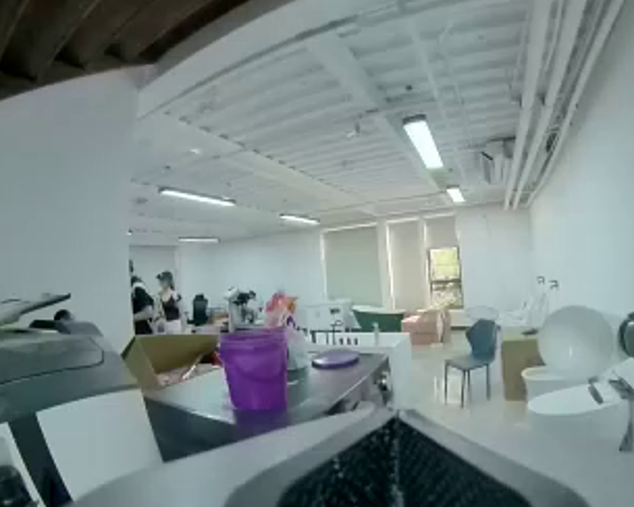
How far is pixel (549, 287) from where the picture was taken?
331.4cm
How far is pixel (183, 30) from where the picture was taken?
155.5cm
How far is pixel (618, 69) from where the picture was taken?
109.0cm
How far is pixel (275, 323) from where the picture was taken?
103.4cm
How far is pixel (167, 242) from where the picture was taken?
481.2cm
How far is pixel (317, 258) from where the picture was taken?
511.7cm
